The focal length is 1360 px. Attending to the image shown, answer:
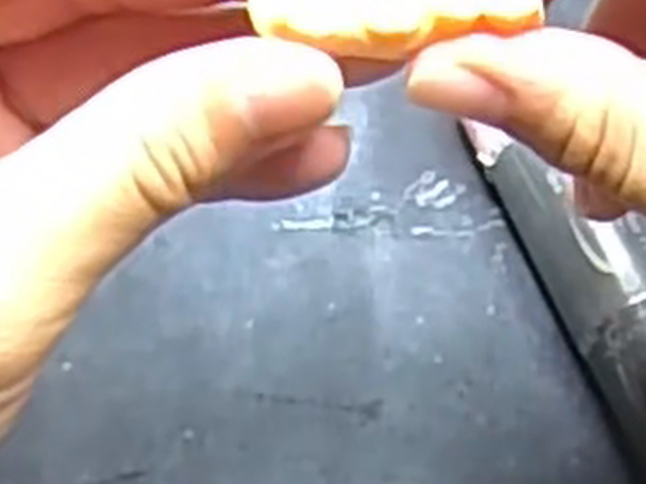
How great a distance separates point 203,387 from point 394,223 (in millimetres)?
57

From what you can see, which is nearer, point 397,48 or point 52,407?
point 397,48

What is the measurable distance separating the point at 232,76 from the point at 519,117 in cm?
4.0

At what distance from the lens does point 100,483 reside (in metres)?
0.292

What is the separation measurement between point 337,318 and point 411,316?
0.016 m

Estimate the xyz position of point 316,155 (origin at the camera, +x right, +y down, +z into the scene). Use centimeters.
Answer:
(-0.1, -1.3, 20.5)

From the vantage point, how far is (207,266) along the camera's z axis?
0.316 meters

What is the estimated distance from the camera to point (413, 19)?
187 millimetres

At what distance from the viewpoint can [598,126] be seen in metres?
0.186

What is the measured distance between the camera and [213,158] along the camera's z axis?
194 millimetres

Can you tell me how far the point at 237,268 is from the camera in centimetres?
31.5

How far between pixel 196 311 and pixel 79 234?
12.5 centimetres

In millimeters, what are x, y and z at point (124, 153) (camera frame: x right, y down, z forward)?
(-27, -12, 188)

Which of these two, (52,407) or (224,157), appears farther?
(52,407)

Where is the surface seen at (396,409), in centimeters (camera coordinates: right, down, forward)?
(1.6, 3.6, 29.6)

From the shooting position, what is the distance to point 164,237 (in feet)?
1.050

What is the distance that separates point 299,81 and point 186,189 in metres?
0.022

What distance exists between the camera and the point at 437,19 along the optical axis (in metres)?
0.187

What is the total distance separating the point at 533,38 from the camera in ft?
0.608

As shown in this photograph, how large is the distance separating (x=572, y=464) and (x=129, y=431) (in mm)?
94
